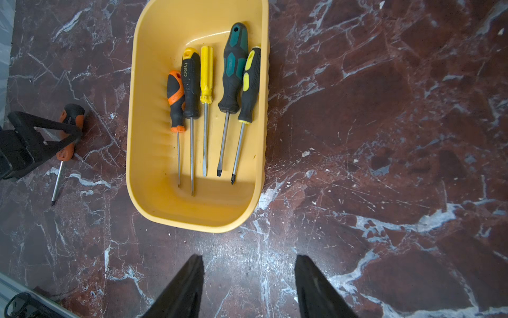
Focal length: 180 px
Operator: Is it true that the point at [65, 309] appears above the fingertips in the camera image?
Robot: no
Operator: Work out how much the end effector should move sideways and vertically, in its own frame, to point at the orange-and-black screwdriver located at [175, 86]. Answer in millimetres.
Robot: left 102, then up 62
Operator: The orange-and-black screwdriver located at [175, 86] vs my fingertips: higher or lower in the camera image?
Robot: higher
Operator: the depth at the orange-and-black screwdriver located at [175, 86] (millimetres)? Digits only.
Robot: 244
